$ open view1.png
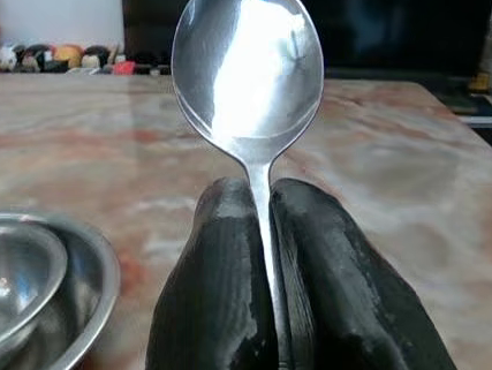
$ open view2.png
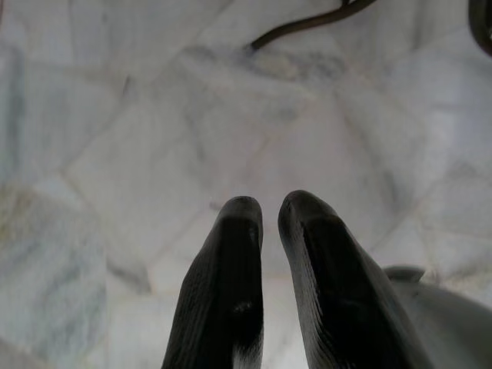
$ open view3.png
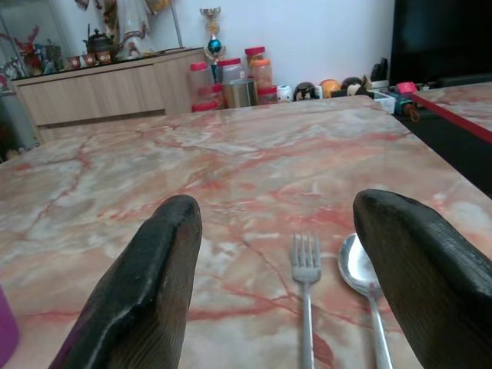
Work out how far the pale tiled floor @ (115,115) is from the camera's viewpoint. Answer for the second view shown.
31.2 inches

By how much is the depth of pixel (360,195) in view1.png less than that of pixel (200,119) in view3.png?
15.1 inches

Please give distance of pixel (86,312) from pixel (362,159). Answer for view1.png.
13.9 inches

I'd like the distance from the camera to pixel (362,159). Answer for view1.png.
19.6 inches

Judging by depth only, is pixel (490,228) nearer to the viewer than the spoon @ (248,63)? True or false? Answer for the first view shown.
False

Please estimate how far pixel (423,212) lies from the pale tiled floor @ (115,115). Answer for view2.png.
29.5 inches

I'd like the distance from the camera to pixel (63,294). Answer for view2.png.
27.7 inches

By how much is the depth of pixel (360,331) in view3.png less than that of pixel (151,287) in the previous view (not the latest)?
18.9 inches

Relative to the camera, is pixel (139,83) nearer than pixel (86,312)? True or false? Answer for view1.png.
False

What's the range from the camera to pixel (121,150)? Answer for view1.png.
19.9 inches

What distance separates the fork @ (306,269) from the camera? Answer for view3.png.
9.8 inches

